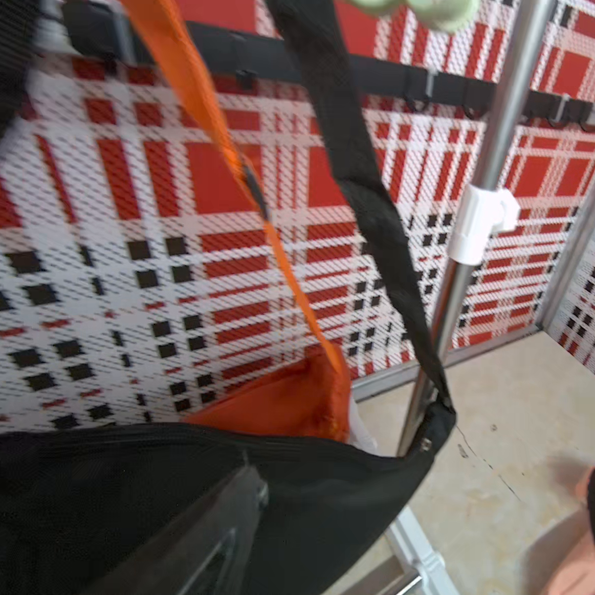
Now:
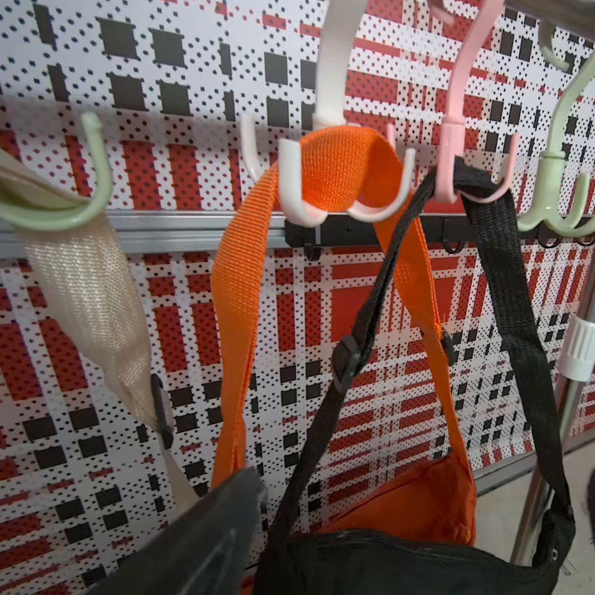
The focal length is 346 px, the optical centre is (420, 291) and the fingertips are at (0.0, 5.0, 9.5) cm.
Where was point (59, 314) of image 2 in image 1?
out of view
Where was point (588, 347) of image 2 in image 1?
[476, 221]
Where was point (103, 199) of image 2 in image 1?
out of view
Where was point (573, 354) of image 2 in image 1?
[461, 232]
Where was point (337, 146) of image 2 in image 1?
out of view
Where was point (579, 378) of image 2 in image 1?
[467, 261]
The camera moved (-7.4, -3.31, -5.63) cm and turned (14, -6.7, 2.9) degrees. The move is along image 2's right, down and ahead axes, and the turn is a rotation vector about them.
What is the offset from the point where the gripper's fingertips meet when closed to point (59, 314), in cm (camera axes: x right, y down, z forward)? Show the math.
In image 1: out of view, so can't triangulate
Depth ≈ 15.0 cm
Right of the camera = (x − centre x) × depth / focal length = (59 − 420) × 15.0 / 346 = -15.7 cm
Down from the camera = (y − centre y) × depth / focal length = (314 − 291) × 15.0 / 346 = 1.0 cm
Offset = (right, down, depth) − fingertips = (-15.7, 1.0, 15.0) − (0.0, 5.0, 9.5) = (-15.7, -4.0, 5.5) cm
Between the fingers? no
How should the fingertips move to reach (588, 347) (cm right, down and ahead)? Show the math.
In image 1: (476, 221)
Lens distortion: small
Corrected for the turn = (476, 221) rotated by (-14, 6.7, -2.9) degrees = (516, 302)
Shift in x = 516 − 588 = -72 px
Pixels from centre = 516 − 420 = 96 px
Depth = (focal length × move right − pixels from centre × move ahead) / shift = (346 × (-7.4) − 96 × (-5.63)) / (-72) = (-2560.4 − (-540.48)) / (-72) = -2019.92 / (-72) = 28.1 cm
Right of the camera ≈ 13.6 cm
Down from the camera ≈ 4.3 cm
Offset = (right, down, depth) − fingertips = (13.6, 4.3, 28.1) − (0.0, 5.0, 9.5) = (13.6, -0.7, 18.6) cm
Between the fingers? no
